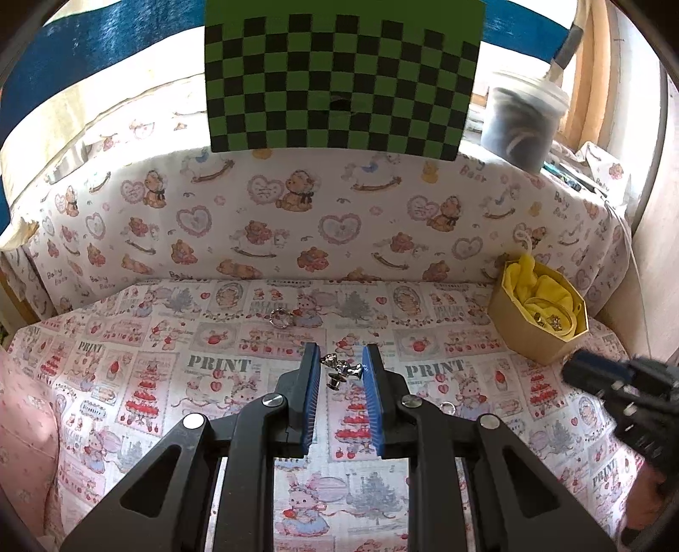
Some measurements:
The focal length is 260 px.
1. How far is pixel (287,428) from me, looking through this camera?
It's roughly 7.2 centimetres from the lens.
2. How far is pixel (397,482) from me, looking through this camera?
Depth: 12.9 centimetres.
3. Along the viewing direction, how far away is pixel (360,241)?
Pixel (360,241) sits about 23.3 centimetres away.
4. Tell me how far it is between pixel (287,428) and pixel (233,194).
It's about 17.9 centimetres.
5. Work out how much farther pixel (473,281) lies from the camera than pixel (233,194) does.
About 8.7 centimetres.
